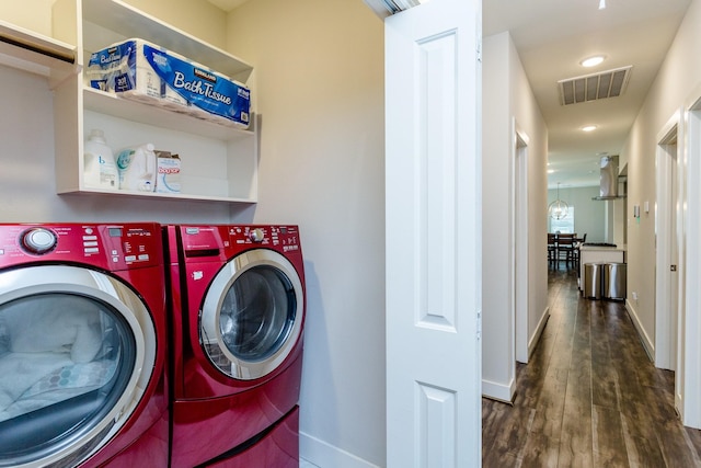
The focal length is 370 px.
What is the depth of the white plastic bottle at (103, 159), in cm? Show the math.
Edge pixels: (99, 130), (99, 189)
Real size ≈ 24.2 cm
Size in pixels = 189 - 130 = 59 px
Distance from the camera = focal length * real size / size in pixels = 370 * 24.2 / 59 = 151.8 cm
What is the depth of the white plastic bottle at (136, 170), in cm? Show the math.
Edge pixels: (139, 145), (139, 191)
Real size ≈ 20.6 cm
Size in pixels = 191 - 145 = 46 px
Distance from the camera = focal length * real size / size in pixels = 370 * 20.6 / 46 = 165.7 cm
